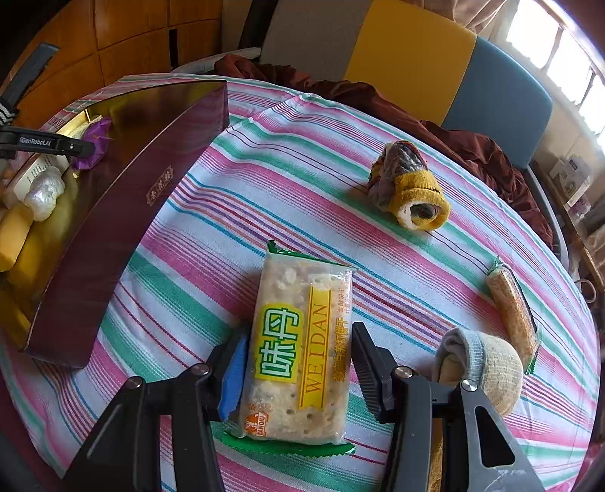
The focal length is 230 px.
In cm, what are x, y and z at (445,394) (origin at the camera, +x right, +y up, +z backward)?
(5.4, -4.8, -6.5)

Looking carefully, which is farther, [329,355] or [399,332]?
[399,332]

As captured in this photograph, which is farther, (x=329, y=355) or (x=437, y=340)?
(x=437, y=340)

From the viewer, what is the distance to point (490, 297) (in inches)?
6.63

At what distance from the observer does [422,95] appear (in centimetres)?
54.7

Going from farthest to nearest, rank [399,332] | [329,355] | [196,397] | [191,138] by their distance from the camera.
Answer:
[191,138] > [399,332] > [329,355] > [196,397]

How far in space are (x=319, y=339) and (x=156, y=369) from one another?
96 mm

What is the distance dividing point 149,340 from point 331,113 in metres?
0.33

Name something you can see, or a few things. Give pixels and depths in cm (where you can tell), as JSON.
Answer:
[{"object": "striped tablecloth", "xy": [287, 182], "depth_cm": 18.6}, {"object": "snack bar", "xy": [512, 310]}, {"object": "Weidan cracker packet", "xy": [303, 352], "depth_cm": 10.2}, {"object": "grey-beige sock roll", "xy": [480, 367], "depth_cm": 9.6}, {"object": "yellow rolled sock", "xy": [408, 189], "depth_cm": 15.9}]

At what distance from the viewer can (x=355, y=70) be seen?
58.4 cm

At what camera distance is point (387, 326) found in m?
0.14

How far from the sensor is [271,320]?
109mm

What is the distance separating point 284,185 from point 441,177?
0.683 ft

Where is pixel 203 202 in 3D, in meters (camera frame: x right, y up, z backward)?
(-0.076, 0.049, -0.166)

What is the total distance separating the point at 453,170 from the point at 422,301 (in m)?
0.23

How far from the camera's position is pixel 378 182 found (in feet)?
0.58

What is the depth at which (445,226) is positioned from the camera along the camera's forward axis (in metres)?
0.20

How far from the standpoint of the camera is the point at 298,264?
0.409 feet
